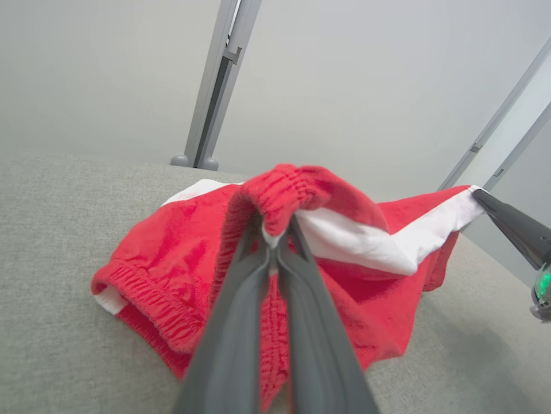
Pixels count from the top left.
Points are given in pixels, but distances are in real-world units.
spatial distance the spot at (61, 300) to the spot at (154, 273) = 2 inches.
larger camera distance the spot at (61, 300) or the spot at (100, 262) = The spot at (100, 262).
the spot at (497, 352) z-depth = 11 inches.
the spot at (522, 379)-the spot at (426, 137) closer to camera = The spot at (522, 379).
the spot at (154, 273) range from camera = 7 inches.
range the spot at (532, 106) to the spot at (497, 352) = 43 inches.
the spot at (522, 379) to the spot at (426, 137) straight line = 33 inches.
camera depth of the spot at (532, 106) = 38 inches.
